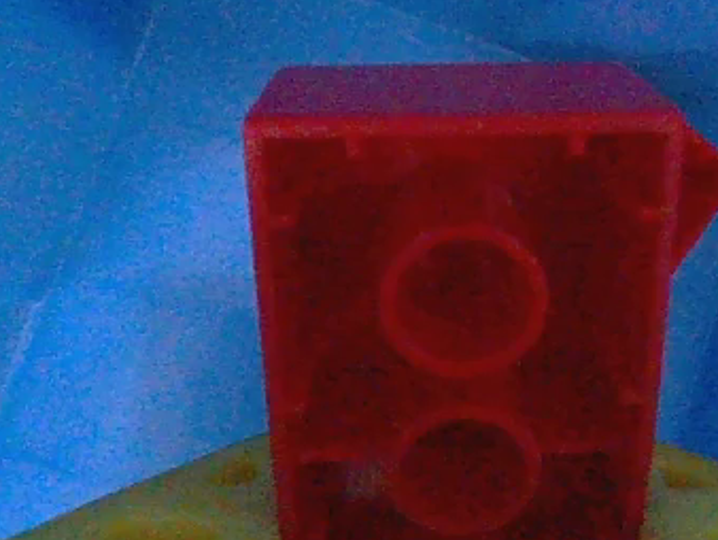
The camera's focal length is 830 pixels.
I need to know which is nearer the camera, the red lego @ column 459, row 373 or the spot at pixel column 215, row 71. Answer in JSON.
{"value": "red lego @ column 459, row 373"}

Distance between the red lego @ column 459, row 373 and the spot at pixel column 215, row 71 please
Answer in millimetres. Answer in JSON.
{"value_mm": 109}

Depth check: which is nearer the camera, the spot at pixel column 432, row 9 or the spot at pixel column 462, row 264? Answer in JSON.
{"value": "spot at pixel column 462, row 264"}

How much distance separates the camera from the spot at pixel column 317, row 292 in millimetres? Answer in JSON.
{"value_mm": 66}

What distance separates the spot at pixel column 597, row 115 from the camera in millimetres? Answer in JSON.
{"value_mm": 58}

Distance of the spot at pixel column 536, row 183 from the lens in millimetres? Answer in JSON.
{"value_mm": 61}

Kindly provide the distance between the spot at pixel column 597, row 115 and the spot at pixel column 536, row 183. Answer in millimetres. Answer in JSON.
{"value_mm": 7}

How far off is the spot at pixel column 483, row 56 from whoever took this picture in millimetres? Answer in JSON.
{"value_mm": 155}

